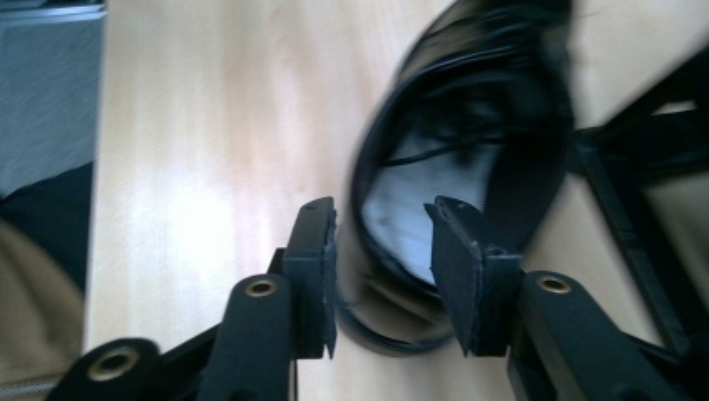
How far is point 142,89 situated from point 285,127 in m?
0.10

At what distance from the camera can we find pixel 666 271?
208mm

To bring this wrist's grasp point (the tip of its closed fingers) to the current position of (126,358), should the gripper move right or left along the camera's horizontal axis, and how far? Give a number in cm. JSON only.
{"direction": "left", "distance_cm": 4.5}

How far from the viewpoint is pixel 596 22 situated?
28.0 cm

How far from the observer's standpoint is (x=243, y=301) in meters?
0.07

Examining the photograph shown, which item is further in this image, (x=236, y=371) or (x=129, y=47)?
(x=129, y=47)

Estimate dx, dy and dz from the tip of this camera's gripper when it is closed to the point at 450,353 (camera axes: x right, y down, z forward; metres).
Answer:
(0.043, 0.076, 0.082)

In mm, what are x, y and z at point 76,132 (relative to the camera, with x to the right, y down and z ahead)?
(-743, -180, 965)

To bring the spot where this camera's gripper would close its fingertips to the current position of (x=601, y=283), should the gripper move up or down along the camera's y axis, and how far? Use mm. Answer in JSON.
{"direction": "down", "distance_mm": 42}

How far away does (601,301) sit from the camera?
0.21 m

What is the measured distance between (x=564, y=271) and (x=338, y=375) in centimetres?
14.2

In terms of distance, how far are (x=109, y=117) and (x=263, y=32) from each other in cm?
12.3

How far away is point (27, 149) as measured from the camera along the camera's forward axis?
3.112 feet

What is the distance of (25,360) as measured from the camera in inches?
8.45

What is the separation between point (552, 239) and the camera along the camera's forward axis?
0.719 ft

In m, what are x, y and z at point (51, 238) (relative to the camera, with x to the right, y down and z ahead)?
(-0.236, 0.030, 0.281)

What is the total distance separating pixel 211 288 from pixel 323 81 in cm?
15.5

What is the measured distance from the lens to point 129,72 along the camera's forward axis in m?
0.26

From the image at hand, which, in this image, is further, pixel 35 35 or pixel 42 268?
pixel 35 35

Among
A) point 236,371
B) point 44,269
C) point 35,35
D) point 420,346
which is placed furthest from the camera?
point 35,35

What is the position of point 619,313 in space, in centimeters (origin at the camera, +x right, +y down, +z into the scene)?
(15.1, 6.4, 20.4)

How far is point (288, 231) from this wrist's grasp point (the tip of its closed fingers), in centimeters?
11.5

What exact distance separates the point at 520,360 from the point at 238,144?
0.21 m

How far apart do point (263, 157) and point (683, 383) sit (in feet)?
0.71

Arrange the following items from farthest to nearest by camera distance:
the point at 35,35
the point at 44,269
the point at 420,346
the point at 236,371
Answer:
the point at 35,35 > the point at 44,269 > the point at 420,346 > the point at 236,371

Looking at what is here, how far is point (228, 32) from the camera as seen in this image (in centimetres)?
27.1
